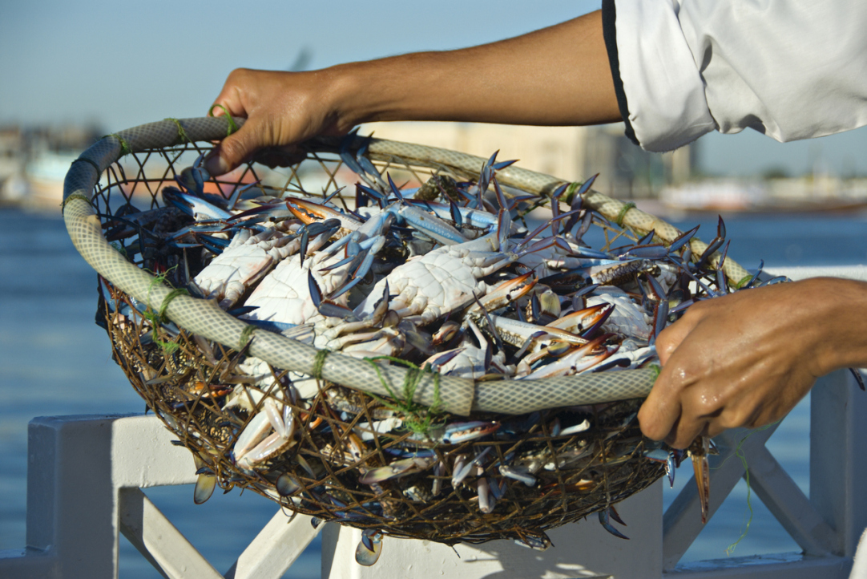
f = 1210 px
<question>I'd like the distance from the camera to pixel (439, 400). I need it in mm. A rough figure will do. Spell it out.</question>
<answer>seven hundred ninety-six millimetres</answer>
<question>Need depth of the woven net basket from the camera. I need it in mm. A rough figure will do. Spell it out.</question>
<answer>eight hundred twenty-eight millimetres</answer>
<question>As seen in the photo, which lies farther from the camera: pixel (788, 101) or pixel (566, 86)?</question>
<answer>pixel (566, 86)</answer>
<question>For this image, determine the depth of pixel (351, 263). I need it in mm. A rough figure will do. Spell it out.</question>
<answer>nine hundred thirty-eight millimetres</answer>
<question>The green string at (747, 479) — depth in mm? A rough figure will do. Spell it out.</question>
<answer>one thousand two hundred six millimetres</answer>
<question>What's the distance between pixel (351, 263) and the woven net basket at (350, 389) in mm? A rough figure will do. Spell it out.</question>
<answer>one hundred forty-two millimetres</answer>
